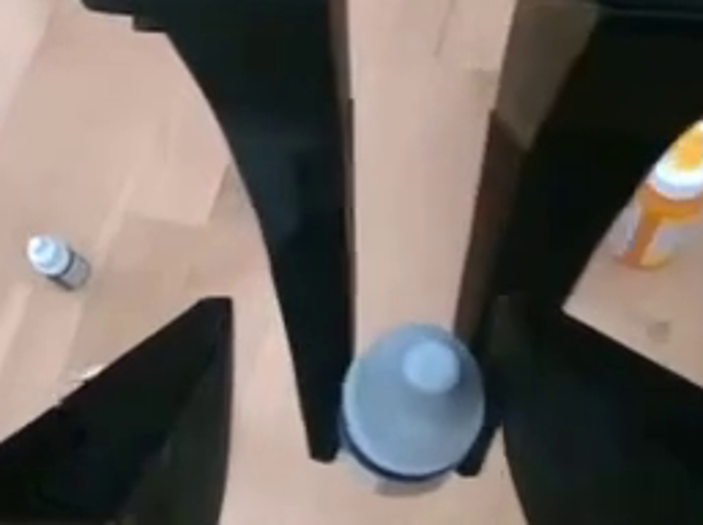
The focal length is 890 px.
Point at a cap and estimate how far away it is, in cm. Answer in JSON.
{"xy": [408, 400], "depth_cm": 10.6}
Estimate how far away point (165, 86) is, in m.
0.510
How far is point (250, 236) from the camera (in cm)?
46.5
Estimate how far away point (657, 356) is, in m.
0.408
